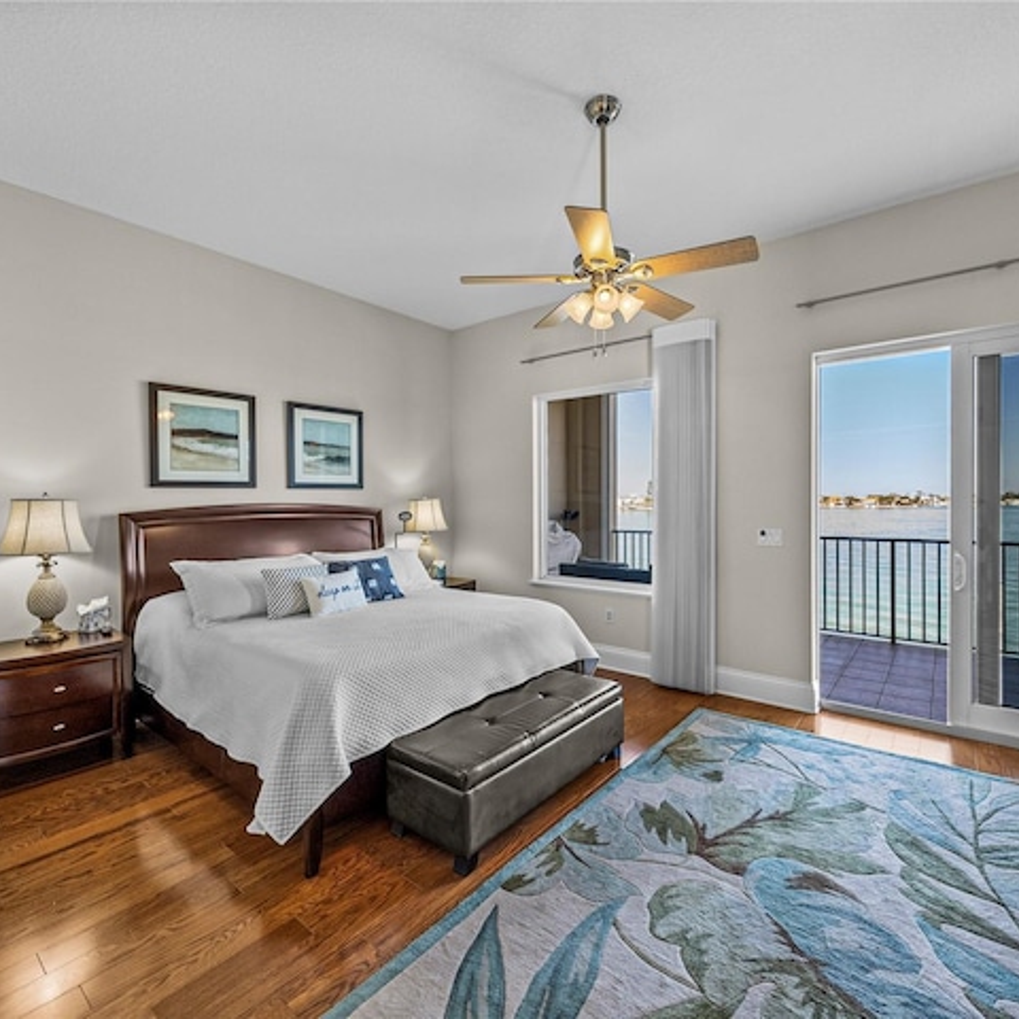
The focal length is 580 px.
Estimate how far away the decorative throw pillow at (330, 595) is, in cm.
332.0
